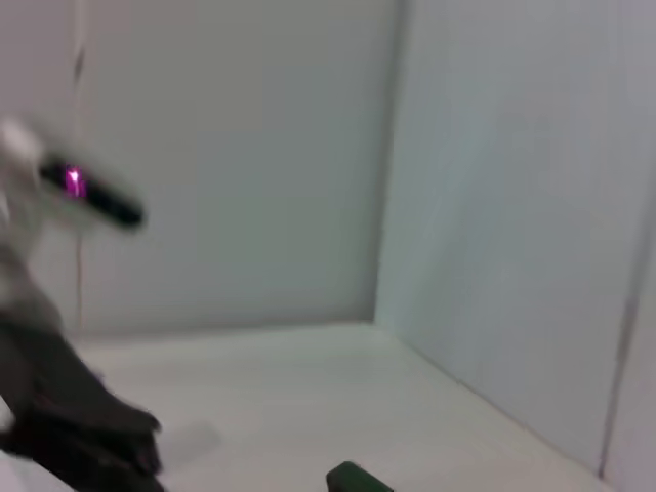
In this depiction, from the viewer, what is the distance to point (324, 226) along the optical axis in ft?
2.819

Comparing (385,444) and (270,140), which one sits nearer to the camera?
(385,444)

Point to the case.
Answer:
[358, 478]

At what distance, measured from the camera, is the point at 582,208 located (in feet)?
1.975

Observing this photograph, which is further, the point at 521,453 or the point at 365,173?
the point at 365,173

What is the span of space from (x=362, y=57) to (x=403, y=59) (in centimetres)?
6.3

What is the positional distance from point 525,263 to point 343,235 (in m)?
0.287

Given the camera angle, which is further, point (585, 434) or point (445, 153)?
point (445, 153)

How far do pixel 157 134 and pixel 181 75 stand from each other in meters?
0.074

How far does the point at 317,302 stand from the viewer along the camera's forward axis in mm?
891

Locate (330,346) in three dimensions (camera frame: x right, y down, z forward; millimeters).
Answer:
(-6, 129, 806)

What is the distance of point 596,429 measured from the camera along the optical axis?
0.585 m

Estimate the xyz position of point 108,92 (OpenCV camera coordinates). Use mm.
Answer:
(-249, -170, 687)

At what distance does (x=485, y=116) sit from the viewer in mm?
716

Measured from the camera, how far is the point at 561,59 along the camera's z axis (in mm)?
622

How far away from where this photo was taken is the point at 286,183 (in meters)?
0.814

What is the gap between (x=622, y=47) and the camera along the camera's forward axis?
562 mm

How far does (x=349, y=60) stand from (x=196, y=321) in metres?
0.395
